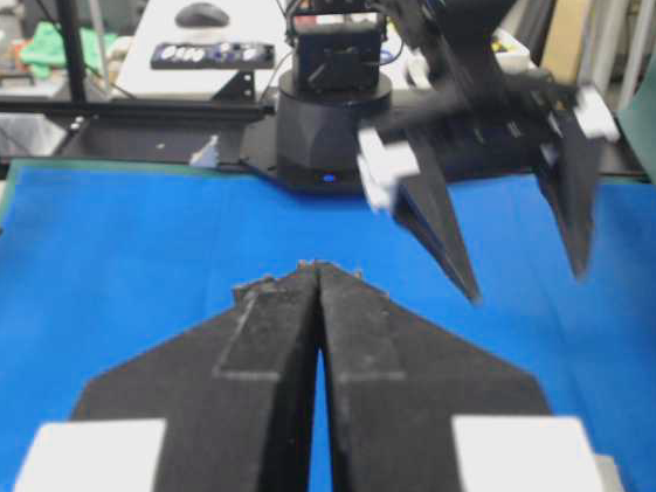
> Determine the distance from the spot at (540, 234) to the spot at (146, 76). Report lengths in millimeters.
~706 millimeters
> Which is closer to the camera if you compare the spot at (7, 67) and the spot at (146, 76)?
The spot at (146, 76)
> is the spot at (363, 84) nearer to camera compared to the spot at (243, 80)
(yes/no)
Yes
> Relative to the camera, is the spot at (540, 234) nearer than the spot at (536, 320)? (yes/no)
No
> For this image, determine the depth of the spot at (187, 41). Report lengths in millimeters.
~1315 millimeters
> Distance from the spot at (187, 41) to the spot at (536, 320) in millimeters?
~908 millimeters
